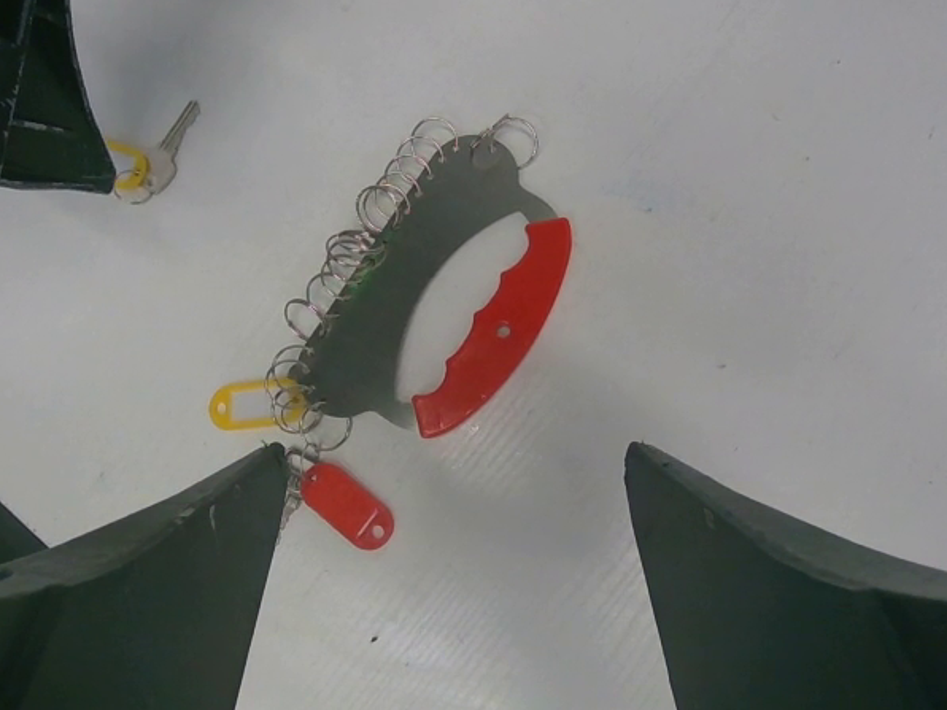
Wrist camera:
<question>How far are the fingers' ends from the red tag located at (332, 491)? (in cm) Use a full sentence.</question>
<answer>The distance from the fingertips to the red tag located at (332, 491) is 15cm.</answer>
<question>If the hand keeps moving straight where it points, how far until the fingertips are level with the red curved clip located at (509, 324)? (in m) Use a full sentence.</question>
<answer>Measured along the approach axis, the fingertips are short of the red curved clip located at (509, 324) by 0.12m.</answer>
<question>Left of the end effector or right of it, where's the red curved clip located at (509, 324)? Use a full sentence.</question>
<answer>Compared with the jaws, the red curved clip located at (509, 324) is off to the right.</answer>
